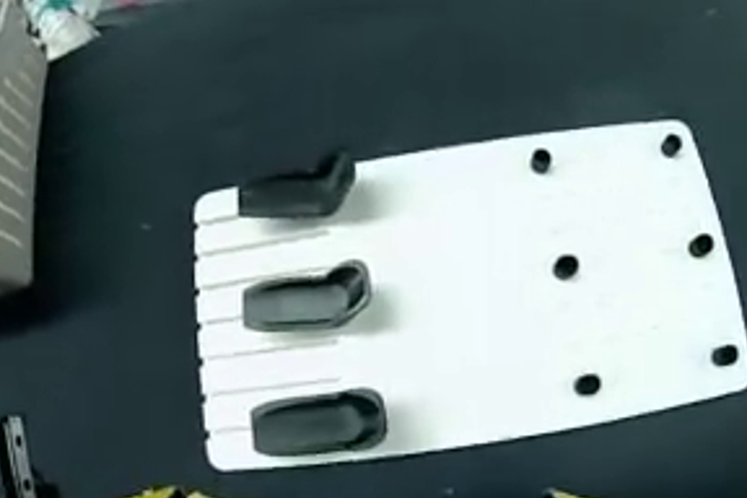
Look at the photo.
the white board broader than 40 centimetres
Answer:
Nope
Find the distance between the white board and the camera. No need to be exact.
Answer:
~27 centimetres
